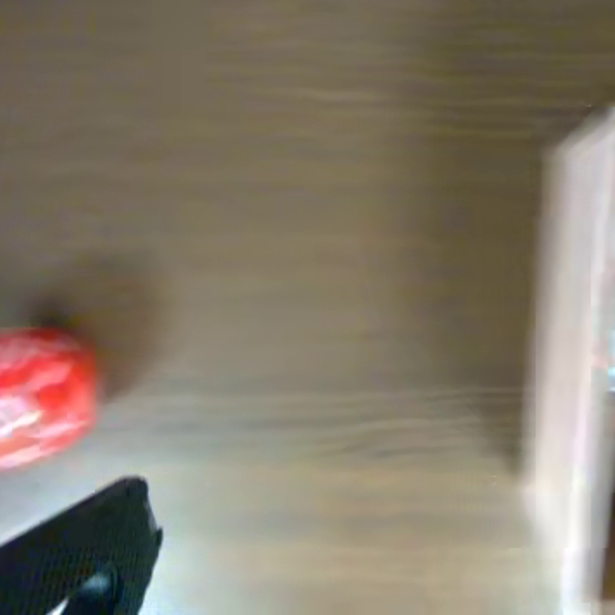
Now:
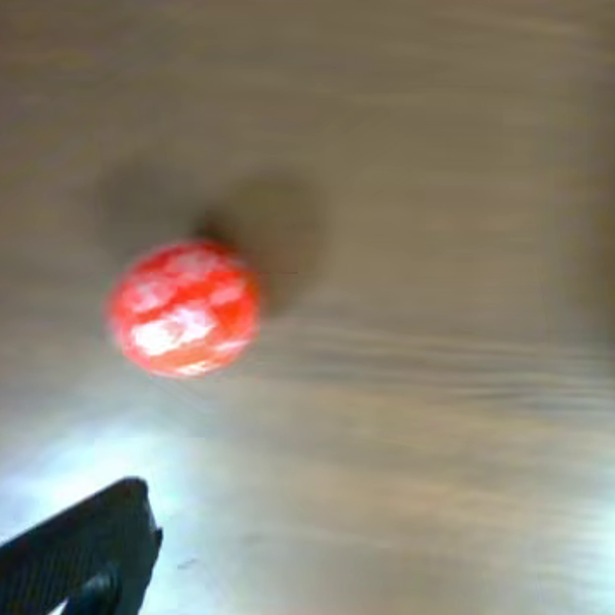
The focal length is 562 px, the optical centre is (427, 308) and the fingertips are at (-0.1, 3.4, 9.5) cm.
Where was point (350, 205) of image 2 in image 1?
[182, 279]
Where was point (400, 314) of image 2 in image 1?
[244, 378]
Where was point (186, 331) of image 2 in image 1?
[4, 420]
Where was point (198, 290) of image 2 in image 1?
[11, 378]
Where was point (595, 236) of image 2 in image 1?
[417, 283]
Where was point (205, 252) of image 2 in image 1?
[28, 339]
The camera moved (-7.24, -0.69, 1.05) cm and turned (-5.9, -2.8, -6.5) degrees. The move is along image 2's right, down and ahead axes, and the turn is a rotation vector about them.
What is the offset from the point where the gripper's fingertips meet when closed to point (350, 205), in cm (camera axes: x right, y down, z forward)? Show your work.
In image 1: (182, 279)
Lens distortion: small
Corrected for the turn = (182, 279) rotated by (5.9, 2.8, 6.5) degrees = (219, 196)
Disparity in x = 219 − 350 = -131 px
Pixels from centre = 219 − 427 = -208 px
Depth = (focal length × move right − pixels from centre × move ahead) / disparity = (562 × (-7.24) − (-208) × 1.05) / (-131) = (-4068.88 − (-218.4)) / (-131) = -3850.48 / (-131) = 29.4 cm
Right of the camera = (x − centre x) × depth / focal length = (350 − 427) × 29.4 / 562 = -4.0 cm
Down from the camera = (y − centre y) × depth / focal length = (205 − 308) × 29.4 / 562 = -5.4 cm
From the fingertips = (right, down, depth) − fingertips = (-4.0, -5.4, 29.4) − (-0.1, 3.4, 9.5) = (-3.9, -8.8, 19.9) cm
Between the fingers? no
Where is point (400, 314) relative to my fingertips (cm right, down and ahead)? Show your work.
In image 1: (244, 378)
Lens distortion: small
Corrected for the turn = (244, 378) rotated by (5.9, 2.8, 6.5) degrees = (271, 300)
Disparity in x = 271 − 400 = -129 px
Pixels from centre = 271 − 427 = -156 px
Depth = (focal length × move right − pixels from centre × move ahead) / disparity = (562 × (-7.24) − (-156) × 1.05) / (-129) = (-4068.88 − (-163.8)) / (-129) = -3905.08 / (-129) = 30.3 cm
Right of the camera = (x − centre x) × depth / focal length = (400 − 427) × 30.3 / 562 = -1.5 cm
Down from the camera = (y − centre y) × depth / focal length = (314 − 308) × 30.3 / 562 = 0.3 cm
From the fingertips = (right, down, depth) − fingertips = (-1.5, 0.3, 30.3) − (-0.1, 3.4, 9.5) = (-1.4, -3.1, 20.8) cm
Between the fingers? no
